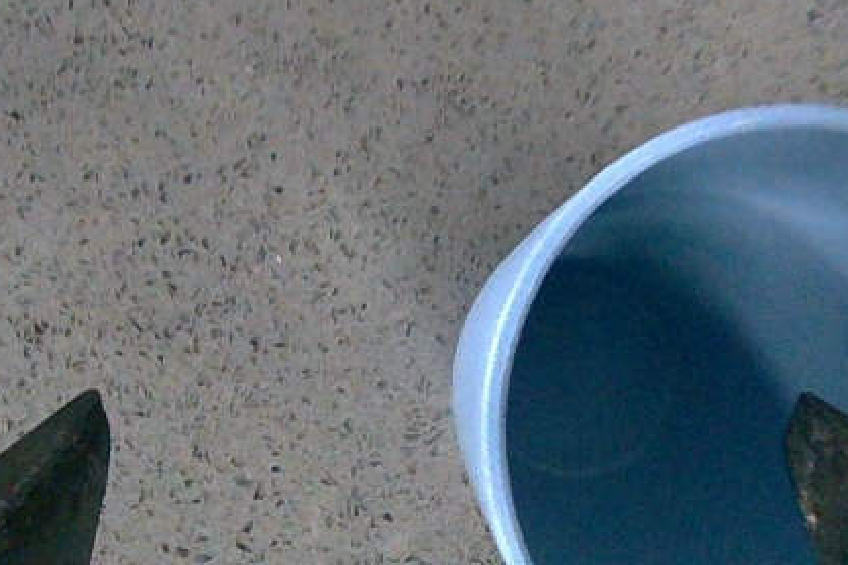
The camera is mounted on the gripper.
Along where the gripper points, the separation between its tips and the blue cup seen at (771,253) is 0.05 meters.
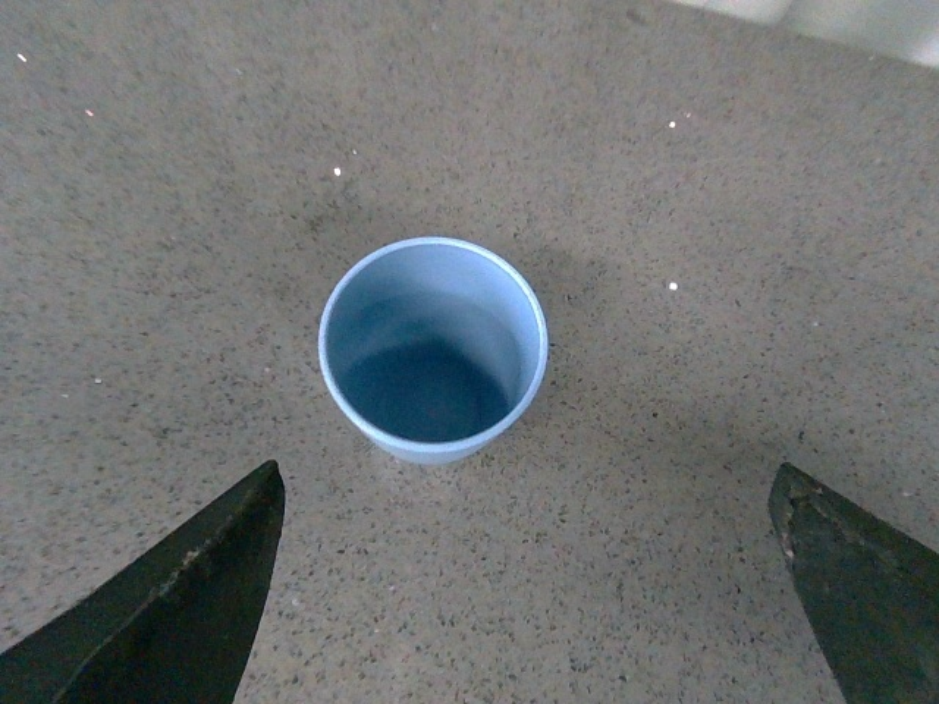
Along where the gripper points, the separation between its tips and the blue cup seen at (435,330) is 0.17 meters.
